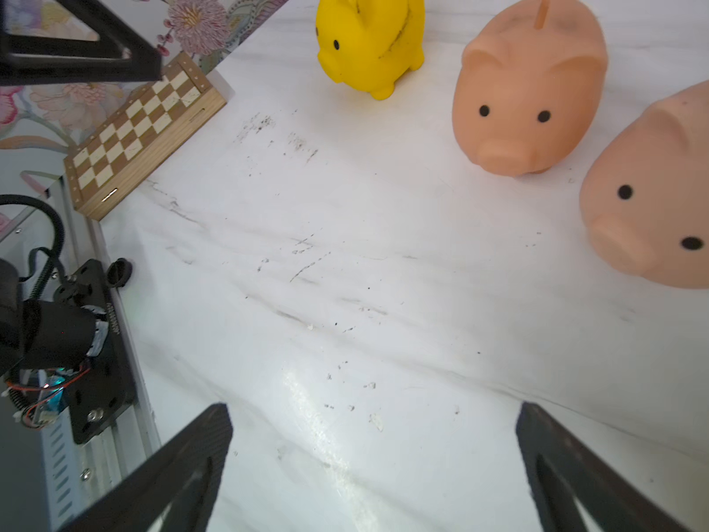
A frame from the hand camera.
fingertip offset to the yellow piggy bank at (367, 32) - 0.01 m left / 0.13 m up / 0.25 m forward.
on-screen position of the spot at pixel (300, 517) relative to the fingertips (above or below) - Below.
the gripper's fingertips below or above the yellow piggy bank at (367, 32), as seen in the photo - Below.
